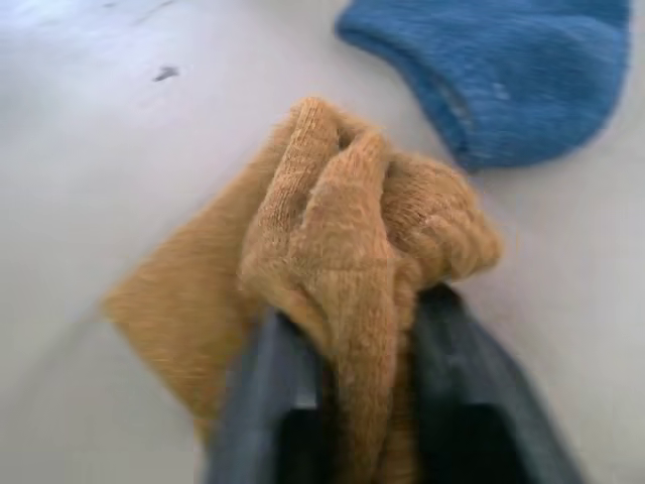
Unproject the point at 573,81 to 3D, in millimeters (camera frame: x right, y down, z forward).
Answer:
(69, -43, 105)

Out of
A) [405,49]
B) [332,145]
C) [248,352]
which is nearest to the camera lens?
[248,352]

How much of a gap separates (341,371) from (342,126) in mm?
60

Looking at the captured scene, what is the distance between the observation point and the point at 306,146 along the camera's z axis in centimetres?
9.2

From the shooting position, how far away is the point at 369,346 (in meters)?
0.062

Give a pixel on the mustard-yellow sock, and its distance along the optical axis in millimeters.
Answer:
[343,252], 68 millimeters

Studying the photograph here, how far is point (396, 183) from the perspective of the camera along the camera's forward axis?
86mm

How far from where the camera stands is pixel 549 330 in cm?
9.0

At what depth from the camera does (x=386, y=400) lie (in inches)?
2.43

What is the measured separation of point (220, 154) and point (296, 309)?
0.073m

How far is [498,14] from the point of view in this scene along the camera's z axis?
119mm

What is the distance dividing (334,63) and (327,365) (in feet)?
0.354

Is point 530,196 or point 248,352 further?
point 530,196

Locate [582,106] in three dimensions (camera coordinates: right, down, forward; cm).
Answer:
(7.1, -3.6, 10.5)

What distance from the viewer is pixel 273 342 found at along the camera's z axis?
65mm

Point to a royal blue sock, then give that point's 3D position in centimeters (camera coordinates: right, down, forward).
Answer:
(504,81), at (5.0, -4.3, 10.4)

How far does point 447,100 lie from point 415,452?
91 mm

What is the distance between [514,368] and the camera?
61 mm

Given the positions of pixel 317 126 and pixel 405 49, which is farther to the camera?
pixel 405 49
